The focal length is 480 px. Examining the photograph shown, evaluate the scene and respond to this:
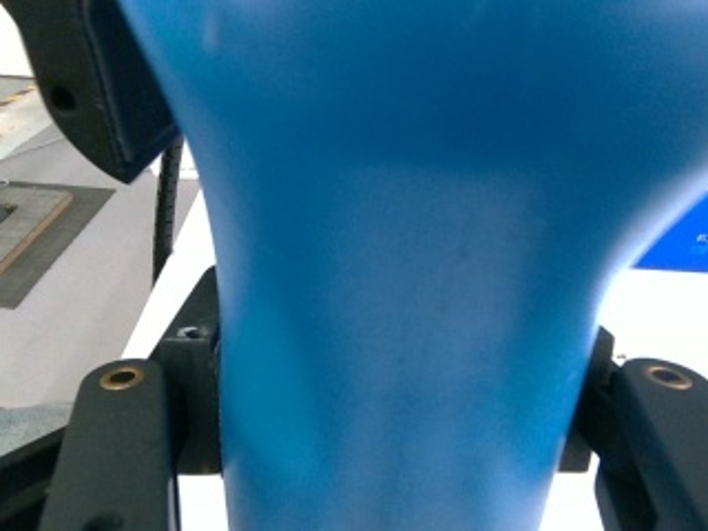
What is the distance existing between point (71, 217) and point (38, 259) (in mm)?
237

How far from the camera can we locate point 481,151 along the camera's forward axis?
4.3 cm

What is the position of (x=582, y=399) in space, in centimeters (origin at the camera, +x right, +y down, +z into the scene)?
(3.8, 2.2, 8.2)

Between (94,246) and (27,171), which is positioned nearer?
(94,246)

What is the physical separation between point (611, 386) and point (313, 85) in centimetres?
6.7

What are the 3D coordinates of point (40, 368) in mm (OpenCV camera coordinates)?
(-729, 240, 1068)

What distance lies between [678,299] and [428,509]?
30.0 cm

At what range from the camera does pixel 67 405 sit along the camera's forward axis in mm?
343

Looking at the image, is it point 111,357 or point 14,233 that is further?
point 14,233

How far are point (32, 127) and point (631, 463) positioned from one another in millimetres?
2650

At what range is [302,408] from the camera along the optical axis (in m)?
0.06

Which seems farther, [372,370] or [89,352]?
[89,352]

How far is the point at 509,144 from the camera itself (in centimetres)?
4.3

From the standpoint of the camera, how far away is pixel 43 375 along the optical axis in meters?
1.05

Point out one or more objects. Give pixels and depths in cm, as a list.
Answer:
- bottle (405, 277): 5.2 cm

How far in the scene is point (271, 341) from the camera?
0.06 metres

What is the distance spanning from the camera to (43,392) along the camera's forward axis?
101.7cm

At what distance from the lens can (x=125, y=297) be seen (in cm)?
127.9
